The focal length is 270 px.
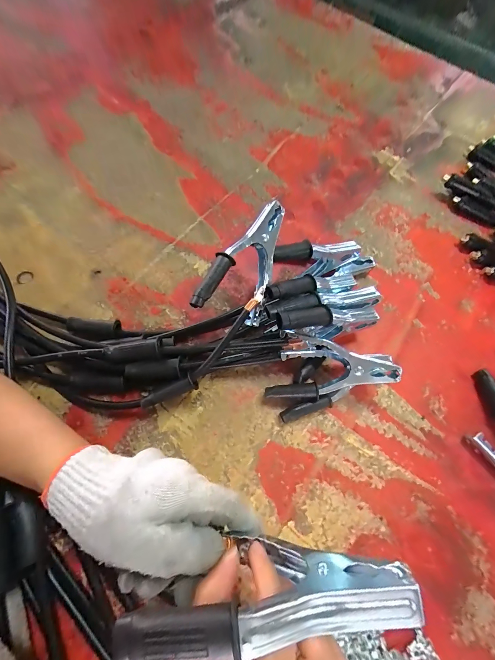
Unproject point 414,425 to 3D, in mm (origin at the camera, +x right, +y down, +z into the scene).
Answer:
(206, 118, 334)

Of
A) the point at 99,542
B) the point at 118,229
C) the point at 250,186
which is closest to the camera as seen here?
the point at 99,542

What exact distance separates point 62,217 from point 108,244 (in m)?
0.087

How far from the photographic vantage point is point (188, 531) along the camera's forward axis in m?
0.175

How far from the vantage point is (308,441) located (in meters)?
0.317

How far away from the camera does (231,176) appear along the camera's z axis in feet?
1.536

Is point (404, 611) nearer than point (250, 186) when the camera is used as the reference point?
Yes

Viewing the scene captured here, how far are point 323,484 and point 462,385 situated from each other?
0.229m

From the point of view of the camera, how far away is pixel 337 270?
0.387 meters

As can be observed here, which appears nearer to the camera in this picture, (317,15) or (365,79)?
(365,79)

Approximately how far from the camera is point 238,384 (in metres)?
0.336

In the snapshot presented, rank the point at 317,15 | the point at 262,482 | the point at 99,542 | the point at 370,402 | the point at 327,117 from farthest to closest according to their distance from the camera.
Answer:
the point at 317,15 > the point at 327,117 > the point at 370,402 > the point at 262,482 > the point at 99,542

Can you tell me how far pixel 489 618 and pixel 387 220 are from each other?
507 millimetres

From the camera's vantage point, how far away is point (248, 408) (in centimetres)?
32.5

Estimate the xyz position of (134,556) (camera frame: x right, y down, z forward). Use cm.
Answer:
(-6.8, 13.7, 16.3)

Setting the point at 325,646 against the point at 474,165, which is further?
the point at 474,165

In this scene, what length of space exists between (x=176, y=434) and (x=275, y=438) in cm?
11.4

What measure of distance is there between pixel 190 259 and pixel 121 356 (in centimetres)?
17.7

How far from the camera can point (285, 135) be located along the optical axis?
51.5cm

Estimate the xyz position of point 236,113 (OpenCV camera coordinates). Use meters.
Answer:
(-0.020, -0.403, 0.505)

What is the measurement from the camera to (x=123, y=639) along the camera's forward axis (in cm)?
12.7

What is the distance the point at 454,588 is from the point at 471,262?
0.426 meters

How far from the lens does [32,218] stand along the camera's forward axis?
40.4 centimetres
